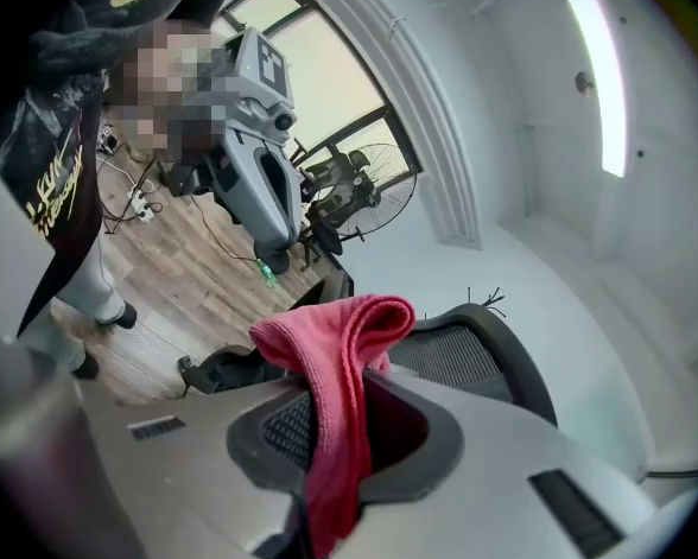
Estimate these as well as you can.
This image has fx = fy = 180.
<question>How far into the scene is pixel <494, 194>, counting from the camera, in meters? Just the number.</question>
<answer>1.898</answer>
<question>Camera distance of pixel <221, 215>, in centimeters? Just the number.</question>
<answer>125.4</answer>
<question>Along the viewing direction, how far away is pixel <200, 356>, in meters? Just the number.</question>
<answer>0.766</answer>
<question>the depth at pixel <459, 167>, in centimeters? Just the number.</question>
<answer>155.5</answer>
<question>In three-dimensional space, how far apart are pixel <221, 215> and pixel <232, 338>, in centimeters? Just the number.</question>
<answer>99.4</answer>
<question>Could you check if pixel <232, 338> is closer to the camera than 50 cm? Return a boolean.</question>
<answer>False</answer>
